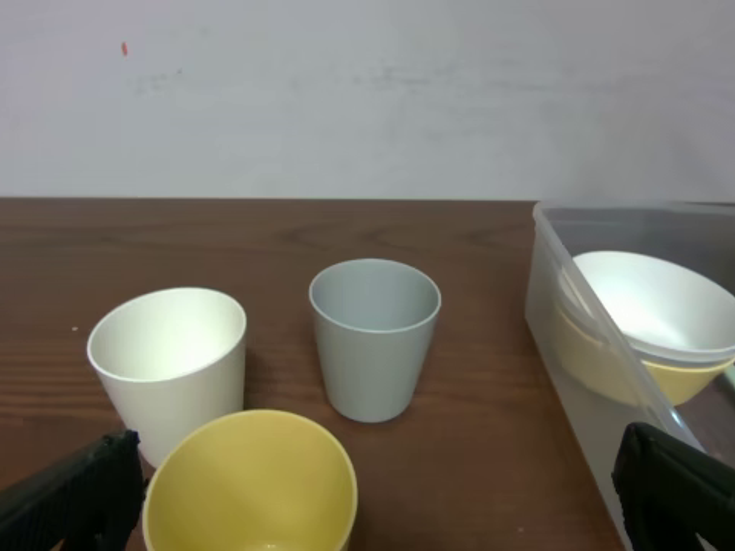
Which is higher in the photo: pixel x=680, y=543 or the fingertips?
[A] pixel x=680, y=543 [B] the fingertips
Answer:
B
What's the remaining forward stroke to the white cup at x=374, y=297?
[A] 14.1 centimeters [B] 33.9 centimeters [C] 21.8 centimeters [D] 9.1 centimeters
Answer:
C
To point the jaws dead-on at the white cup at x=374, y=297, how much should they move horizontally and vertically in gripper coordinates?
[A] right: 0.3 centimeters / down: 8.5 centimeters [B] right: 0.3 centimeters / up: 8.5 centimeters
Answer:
A
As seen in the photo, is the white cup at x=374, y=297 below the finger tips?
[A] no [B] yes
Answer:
A
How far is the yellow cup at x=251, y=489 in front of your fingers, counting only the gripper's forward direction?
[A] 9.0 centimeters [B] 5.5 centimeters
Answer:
A
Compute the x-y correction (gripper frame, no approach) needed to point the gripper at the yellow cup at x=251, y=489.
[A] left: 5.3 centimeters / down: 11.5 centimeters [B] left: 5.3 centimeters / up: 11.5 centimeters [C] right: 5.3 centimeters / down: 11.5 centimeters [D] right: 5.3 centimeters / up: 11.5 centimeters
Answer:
A
